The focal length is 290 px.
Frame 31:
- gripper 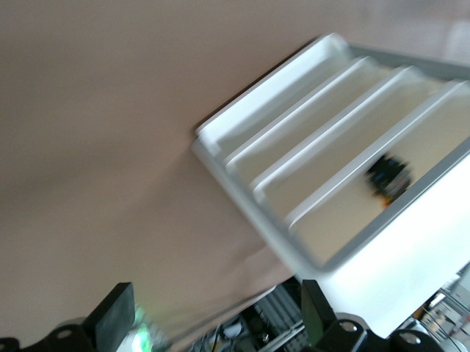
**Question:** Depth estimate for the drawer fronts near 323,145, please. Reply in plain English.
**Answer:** The depth at the drawer fronts near 323,145 is 13.5 inches.

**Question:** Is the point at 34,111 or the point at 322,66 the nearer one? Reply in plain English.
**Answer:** Of the point at 322,66 and the point at 34,111, the one nearer the lens is the point at 34,111.

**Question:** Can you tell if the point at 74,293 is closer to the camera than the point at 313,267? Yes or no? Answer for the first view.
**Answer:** no

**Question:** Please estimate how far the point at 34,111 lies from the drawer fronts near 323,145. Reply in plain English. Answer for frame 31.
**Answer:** Measured in 3D, the distance from the point at 34,111 to the drawer fronts near 323,145 is 13.2 inches.

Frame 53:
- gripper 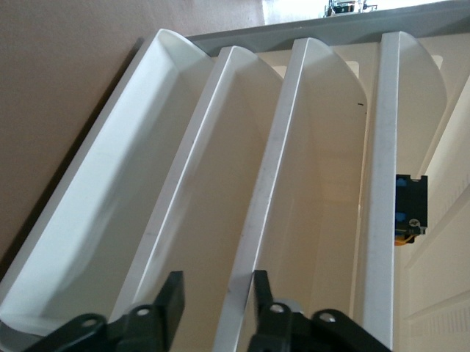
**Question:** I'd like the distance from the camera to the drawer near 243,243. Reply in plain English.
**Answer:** From the lens, the drawer near 243,243 is about 6.4 inches away.

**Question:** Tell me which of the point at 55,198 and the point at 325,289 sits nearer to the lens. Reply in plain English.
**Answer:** From the camera's viewpoint, the closer of the point at 55,198 and the point at 325,289 is the point at 55,198.

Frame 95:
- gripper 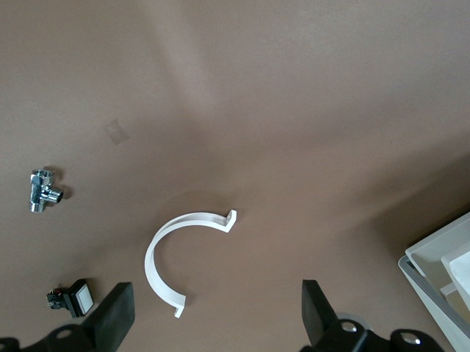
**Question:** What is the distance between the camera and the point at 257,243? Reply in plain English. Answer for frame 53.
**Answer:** The point at 257,243 appears at a camera distance of 6.4 inches.

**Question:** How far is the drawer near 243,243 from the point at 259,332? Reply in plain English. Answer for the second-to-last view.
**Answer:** In the real scene, the drawer near 243,243 and the point at 259,332 are separated by 2.7 inches, point to point.

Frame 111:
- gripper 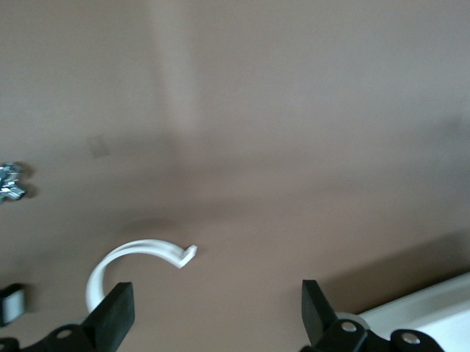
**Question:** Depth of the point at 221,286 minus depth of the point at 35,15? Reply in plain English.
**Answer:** How much farther the point at 221,286 is than the point at 35,15 from the camera: 3.8 inches.

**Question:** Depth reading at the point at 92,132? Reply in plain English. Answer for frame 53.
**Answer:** Looking through the camera, the point at 92,132 is about 8.6 inches away.

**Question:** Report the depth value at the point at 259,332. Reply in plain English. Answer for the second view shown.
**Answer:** In camera coordinates, the point at 259,332 has a depth of 3.8 inches.

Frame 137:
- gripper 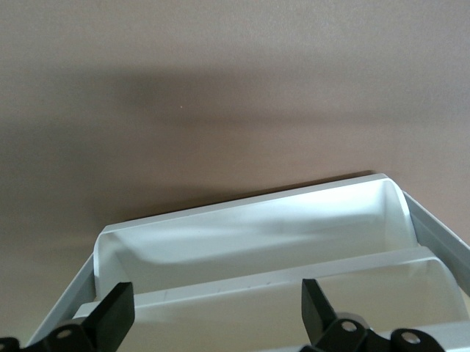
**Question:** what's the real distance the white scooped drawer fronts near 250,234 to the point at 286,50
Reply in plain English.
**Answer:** Between the white scooped drawer fronts near 250,234 and the point at 286,50, the distance is 6.0 inches.

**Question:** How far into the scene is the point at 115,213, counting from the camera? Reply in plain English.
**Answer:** Along the camera's viewing axis, the point at 115,213 is 10.5 inches out.

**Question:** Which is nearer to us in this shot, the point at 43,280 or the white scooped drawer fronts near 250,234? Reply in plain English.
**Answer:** Of the point at 43,280 and the white scooped drawer fronts near 250,234, the lower depth value goes to the white scooped drawer fronts near 250,234.

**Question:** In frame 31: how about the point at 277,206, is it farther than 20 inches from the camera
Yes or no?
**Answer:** no

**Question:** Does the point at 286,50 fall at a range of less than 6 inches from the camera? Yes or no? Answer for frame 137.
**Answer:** no

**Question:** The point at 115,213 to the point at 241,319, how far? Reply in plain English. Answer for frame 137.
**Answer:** The vector from the point at 115,213 to the point at 241,319 has a length of 6.0 inches.

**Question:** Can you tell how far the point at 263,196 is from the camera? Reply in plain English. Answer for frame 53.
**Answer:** The depth at the point at 263,196 is 6.9 inches.

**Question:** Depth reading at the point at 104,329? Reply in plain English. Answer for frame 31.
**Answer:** The z-distance from the camera to the point at 104,329 is 4.6 inches.

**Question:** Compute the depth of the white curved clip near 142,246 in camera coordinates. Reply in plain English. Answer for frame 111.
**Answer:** The white curved clip near 142,246 lies at roughly 16.1 inches from the camera.

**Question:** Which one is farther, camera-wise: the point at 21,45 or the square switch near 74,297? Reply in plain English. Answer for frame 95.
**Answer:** Ranking the point at 21,45 and the square switch near 74,297 by depth, the farther comes out as the square switch near 74,297.

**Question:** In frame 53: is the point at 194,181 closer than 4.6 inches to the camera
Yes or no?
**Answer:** no

